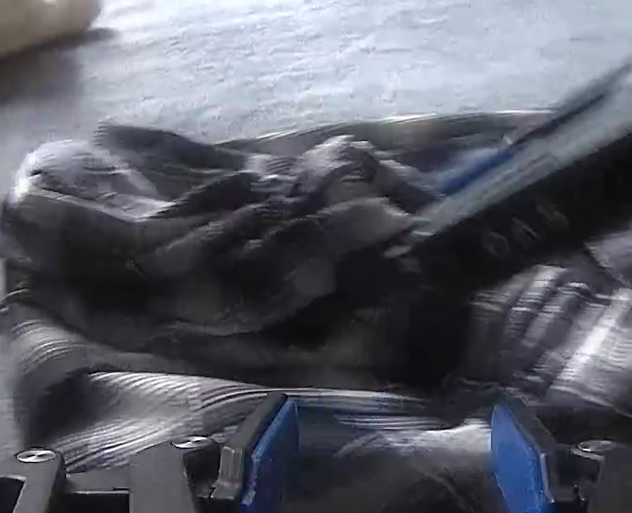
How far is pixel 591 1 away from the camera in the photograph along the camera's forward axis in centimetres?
51.6

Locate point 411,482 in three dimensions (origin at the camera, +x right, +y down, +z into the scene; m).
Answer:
(0.020, 0.050, 0.152)

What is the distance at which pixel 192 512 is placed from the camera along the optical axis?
0.08m

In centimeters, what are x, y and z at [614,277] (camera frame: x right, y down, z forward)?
(12.0, 0.9, 26.8)

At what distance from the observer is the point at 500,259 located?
156 mm

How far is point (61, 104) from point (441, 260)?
31.1 centimetres

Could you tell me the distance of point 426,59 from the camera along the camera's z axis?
1.409 feet

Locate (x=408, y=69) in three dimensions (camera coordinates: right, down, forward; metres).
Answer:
(0.055, -0.114, 0.418)

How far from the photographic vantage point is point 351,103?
0.39 meters

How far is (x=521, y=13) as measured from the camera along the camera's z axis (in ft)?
1.60

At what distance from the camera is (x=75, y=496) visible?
86 millimetres

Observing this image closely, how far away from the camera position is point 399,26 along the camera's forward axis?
0.47 meters

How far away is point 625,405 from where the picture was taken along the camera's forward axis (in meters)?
0.17
